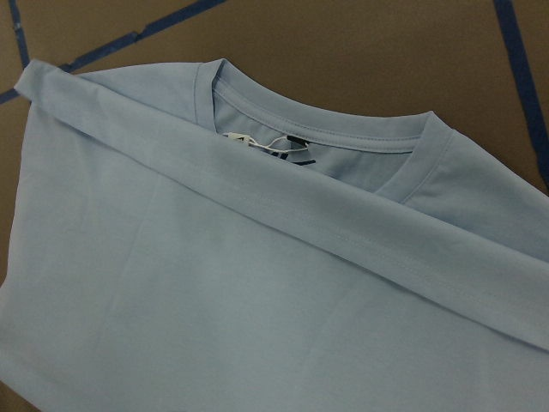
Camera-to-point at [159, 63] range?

About 32.7 cm.

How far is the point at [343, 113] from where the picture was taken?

I'd estimate 28.1 cm.

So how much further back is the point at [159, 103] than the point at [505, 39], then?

Just about 8.0 cm.

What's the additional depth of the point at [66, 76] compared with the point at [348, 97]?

7.7 cm.

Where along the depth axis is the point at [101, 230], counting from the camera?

34.9 cm from the camera.

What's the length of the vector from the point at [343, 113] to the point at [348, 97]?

About 1.2 cm, straight-line.

